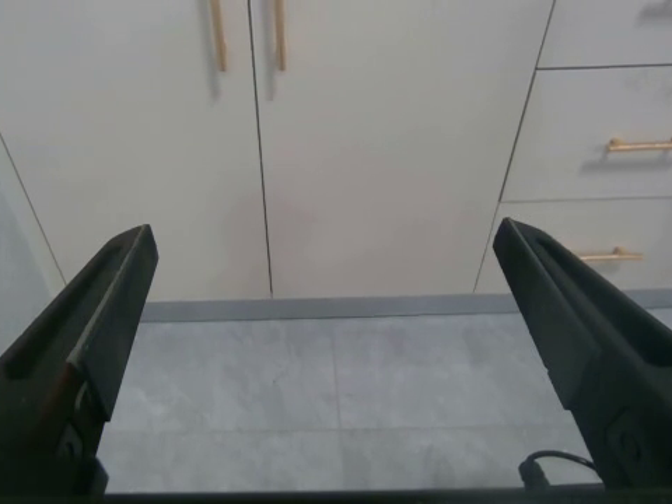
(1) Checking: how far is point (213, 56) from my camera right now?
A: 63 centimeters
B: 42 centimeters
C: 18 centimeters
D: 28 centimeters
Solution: A: 63 centimeters
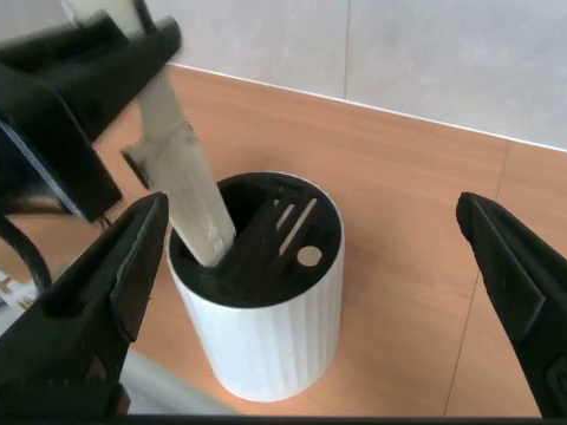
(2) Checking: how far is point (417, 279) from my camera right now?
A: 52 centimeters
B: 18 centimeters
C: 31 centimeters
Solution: A: 52 centimeters
